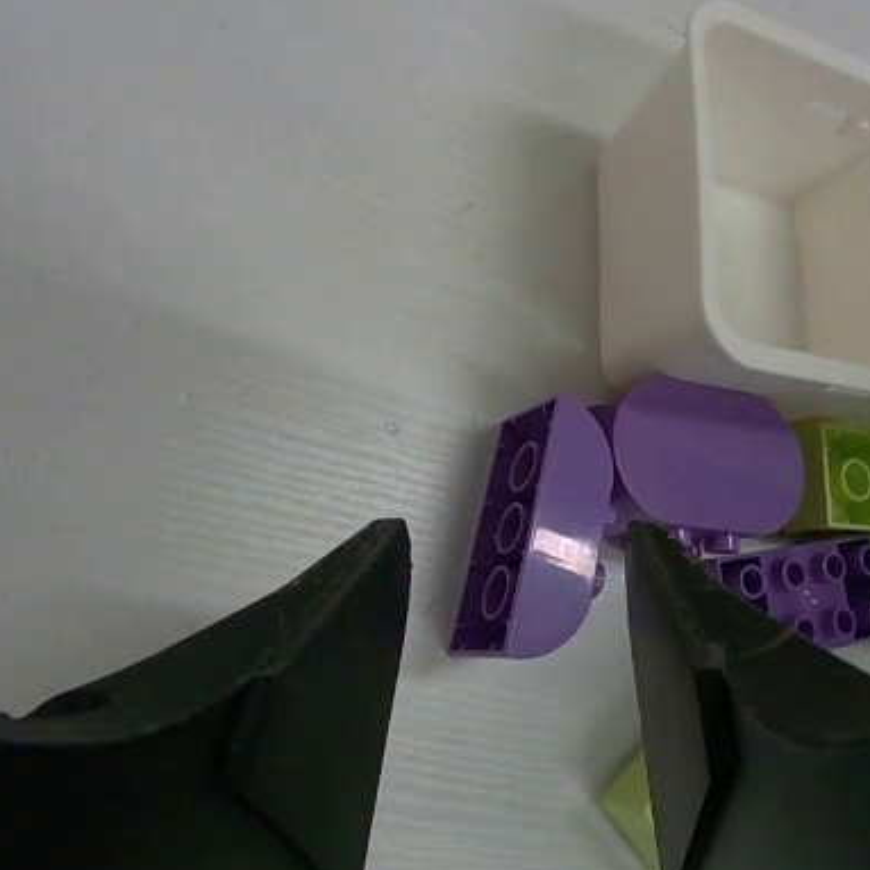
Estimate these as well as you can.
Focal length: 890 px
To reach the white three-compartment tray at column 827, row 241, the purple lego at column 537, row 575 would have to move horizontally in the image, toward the right.
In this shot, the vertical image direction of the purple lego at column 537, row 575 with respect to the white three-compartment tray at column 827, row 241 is down.
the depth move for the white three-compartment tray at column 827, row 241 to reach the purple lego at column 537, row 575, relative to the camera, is closer
